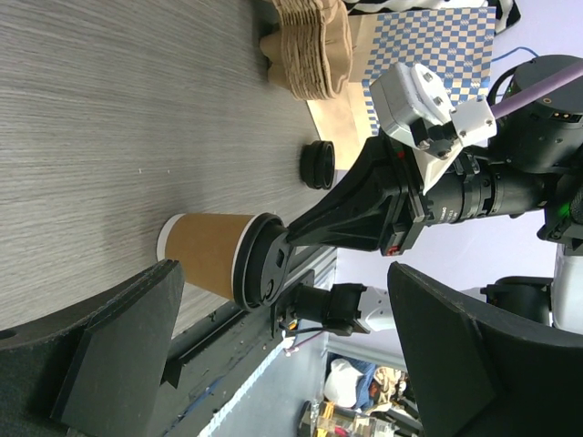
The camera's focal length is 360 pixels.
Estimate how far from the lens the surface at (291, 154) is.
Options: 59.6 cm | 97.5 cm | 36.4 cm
59.6 cm
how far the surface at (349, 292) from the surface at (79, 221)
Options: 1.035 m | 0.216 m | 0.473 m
0.473 m
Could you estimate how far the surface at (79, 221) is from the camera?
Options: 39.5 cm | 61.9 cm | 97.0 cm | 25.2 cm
25.2 cm
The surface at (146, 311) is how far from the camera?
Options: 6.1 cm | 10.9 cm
10.9 cm
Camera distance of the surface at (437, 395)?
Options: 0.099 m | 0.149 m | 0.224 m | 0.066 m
0.099 m
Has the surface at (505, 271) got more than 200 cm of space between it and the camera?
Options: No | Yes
No
